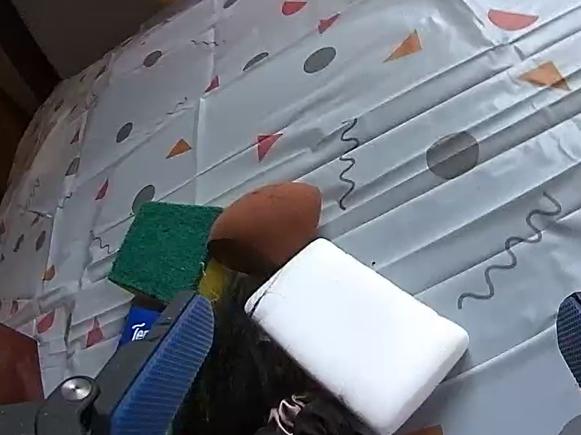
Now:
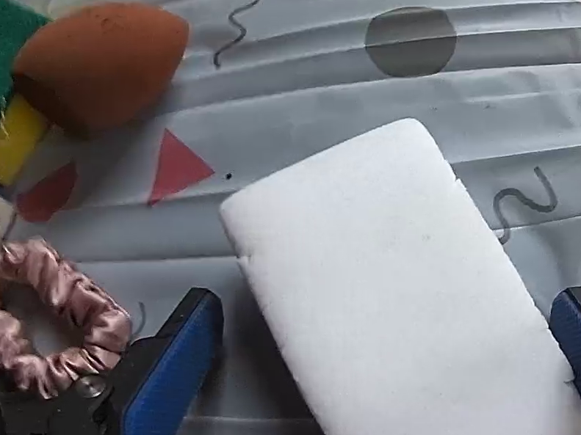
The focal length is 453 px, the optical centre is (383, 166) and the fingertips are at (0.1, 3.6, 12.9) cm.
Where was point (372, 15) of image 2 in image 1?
[426, 148]
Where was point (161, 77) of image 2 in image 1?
[313, 223]
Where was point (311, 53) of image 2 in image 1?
[398, 183]
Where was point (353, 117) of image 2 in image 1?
[435, 208]
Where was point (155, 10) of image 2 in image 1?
[295, 184]
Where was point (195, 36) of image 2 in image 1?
[324, 194]
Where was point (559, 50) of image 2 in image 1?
[539, 124]
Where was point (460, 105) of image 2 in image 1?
[491, 178]
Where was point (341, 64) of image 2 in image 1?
[418, 182]
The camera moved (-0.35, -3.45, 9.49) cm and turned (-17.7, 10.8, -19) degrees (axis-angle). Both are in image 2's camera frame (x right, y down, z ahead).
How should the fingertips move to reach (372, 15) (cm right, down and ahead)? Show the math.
In image 1: (426, 148)
Lens distortion: small
With the camera's turn undone = (426, 148) rotated by (17.7, -10.8, 19) degrees = (369, 6)
Disparity in y = 6 - 15 = -9 px, too small to triangulate
Estimated depth: about 15.6 cm
Right of the camera: about -0.4 cm
Down from the camera: about -5.4 cm
From the fingertips = (right, down, depth) - fingertips = (-0.4, -5.4, 15.6) - (0.1, 3.6, 12.9) = (-0.5, -9.0, 2.7) cm
Would the fingertips close on that exact spot? no
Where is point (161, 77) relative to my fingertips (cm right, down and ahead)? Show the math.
In image 1: (313, 223)
Lens distortion: too large to triangulate
Estimated depth: about 14.1 cm
Right of the camera: about -7.7 cm
Down from the camera: about -3.1 cm
From the fingertips = (right, down, depth) - fingertips = (-7.7, -3.1, 14.1) - (0.1, 3.6, 12.9) = (-7.8, -6.7, 1.2) cm
Would the fingertips close on that exact spot? no
